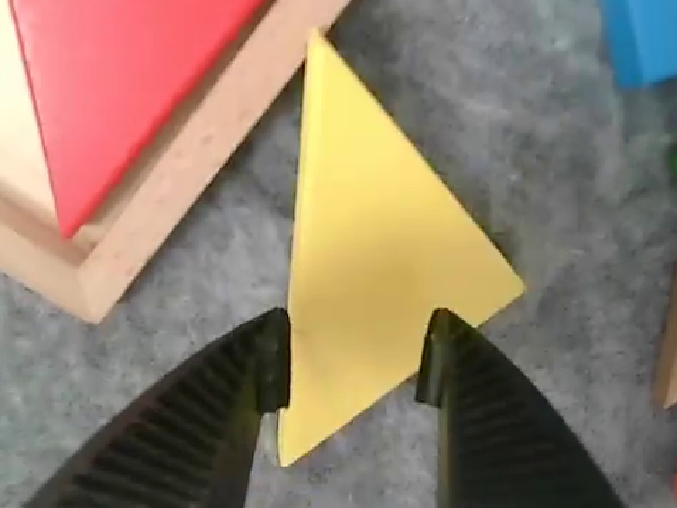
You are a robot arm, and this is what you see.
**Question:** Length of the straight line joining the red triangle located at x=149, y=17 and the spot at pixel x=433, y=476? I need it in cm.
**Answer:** 12.1cm

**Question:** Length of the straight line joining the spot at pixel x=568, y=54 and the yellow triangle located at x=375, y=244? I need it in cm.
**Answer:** 5.3cm

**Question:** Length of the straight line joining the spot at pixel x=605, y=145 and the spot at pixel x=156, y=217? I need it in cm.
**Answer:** 9.2cm

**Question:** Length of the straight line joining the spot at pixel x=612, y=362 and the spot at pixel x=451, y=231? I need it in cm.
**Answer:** 5.6cm

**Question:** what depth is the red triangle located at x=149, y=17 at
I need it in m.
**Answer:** 0.112m

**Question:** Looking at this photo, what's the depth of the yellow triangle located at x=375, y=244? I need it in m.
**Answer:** 0.128m

